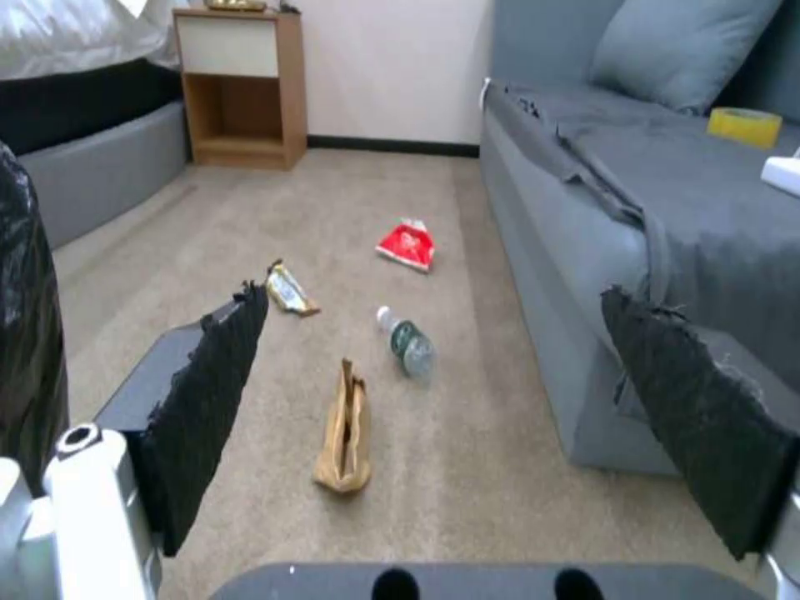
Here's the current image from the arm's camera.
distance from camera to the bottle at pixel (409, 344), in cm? The depth is 73.4 centimetres.
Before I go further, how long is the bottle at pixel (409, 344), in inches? Best guess, 6.0 inches.
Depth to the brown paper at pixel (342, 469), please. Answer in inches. 22.1 inches, roughly.
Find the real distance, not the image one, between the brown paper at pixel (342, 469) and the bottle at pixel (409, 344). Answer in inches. Close to 9.0 inches.
